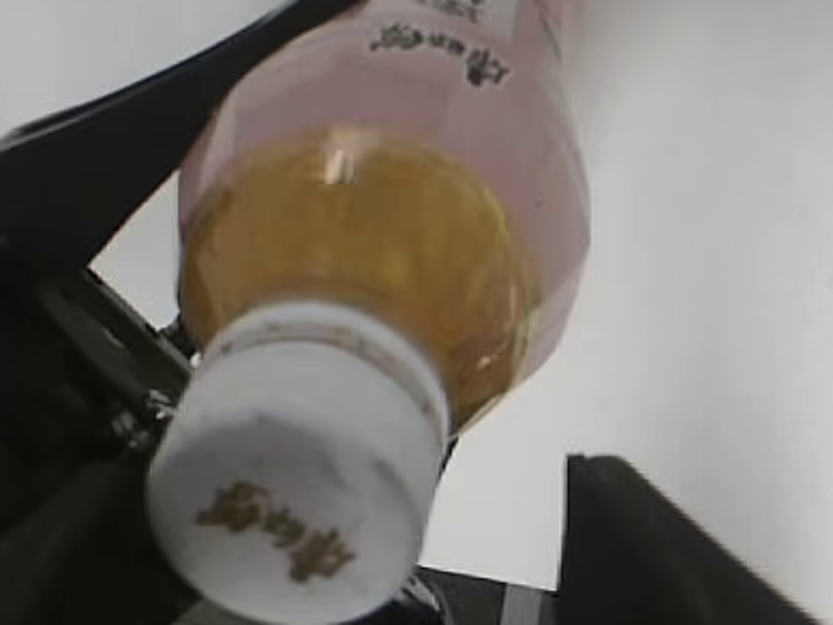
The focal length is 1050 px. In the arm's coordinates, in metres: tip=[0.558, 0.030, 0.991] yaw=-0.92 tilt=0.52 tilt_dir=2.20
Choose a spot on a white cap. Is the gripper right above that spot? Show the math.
White cap: pixel (294, 474)
Spot straight below the gripper: (348, 537)
Offset right in the picture ~ 0.003 m
Offset up in the picture ~ 0.019 m
Picture right, in the arm's axes = (cos(yaw), sin(yaw)) = (cos(-0.92), sin(-0.92)) = (0.606, -0.796)
Picture up, in the arm's axes = (-sin(yaw), cos(yaw)) = (0.796, 0.606)
Move = offset right * picture right + offset up * picture up = 0.003 * (0.606, -0.796) + 0.019 * (0.796, 0.606) = (0.017, 0.009) m
Goal = tip + move = (0.558, 0.030) + (0.017, 0.009) = (0.575, 0.039) m
Length of the move = sqrt(0.017**2 + 0.009**2) = 0.019 m
Lined up (within 0.02 m)? 0.019 < 0.02, so yes
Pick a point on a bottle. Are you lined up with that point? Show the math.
Bottle: pixel (384, 189)
Spot straight below the gripper: (348, 537)
Offset right in the picture ~ -0.004 m
Offset up in the picture ~ 0.037 m
Picture right, in the arm's axes = (cos(yaw), sin(yaw)) = (cos(-0.92), sin(-0.92)) = (0.606, -0.796)
Picture up, in the arm's axes = (-sin(yaw), cos(yaw)) = (0.796, 0.606)
Move = offset right * picture right + offset up * picture up = -0.004 * (0.606, -0.796) + 0.037 * (0.796, 0.606) = (0.027, 0.026) m
Goal = tip + move = (0.558, 0.030) + (0.027, 0.026) = (0.585, 0.056) m
Length of the move = sqrt(0.027**2 + 0.026**2) = 0.037 m
Lined up (within 0.02 m)? 0.037 >= 0.02, so no
